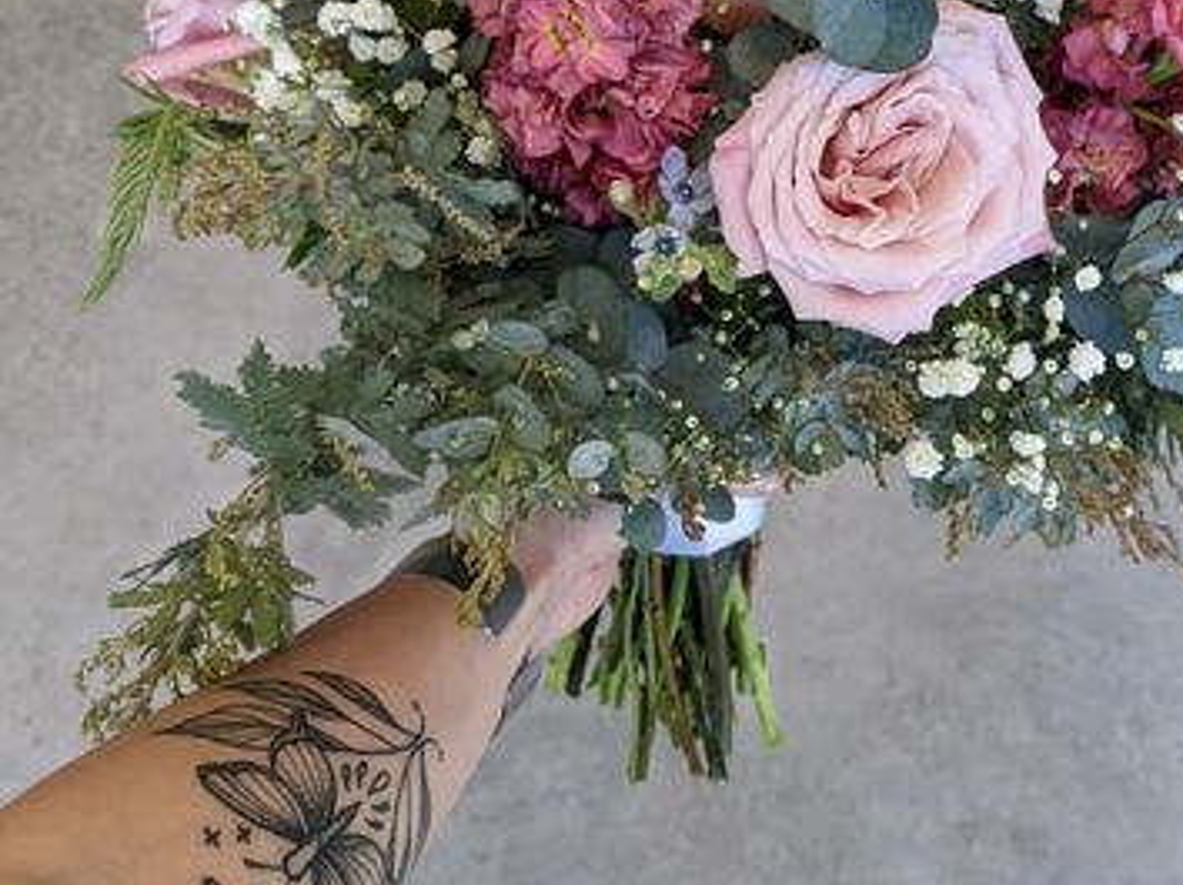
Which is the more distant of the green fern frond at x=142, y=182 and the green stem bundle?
green stem bundle

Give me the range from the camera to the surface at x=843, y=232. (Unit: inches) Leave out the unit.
27.3

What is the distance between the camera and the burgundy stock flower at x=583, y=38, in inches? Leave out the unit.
27.6

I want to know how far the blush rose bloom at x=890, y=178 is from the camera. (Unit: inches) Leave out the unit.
27.6

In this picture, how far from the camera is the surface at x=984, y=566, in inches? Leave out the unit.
50.3

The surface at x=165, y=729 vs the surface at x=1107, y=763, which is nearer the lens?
surface at x=165, y=729

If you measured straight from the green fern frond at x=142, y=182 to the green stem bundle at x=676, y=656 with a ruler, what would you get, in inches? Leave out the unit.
15.0

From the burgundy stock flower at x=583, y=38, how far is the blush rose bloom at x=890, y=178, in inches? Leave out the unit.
3.5

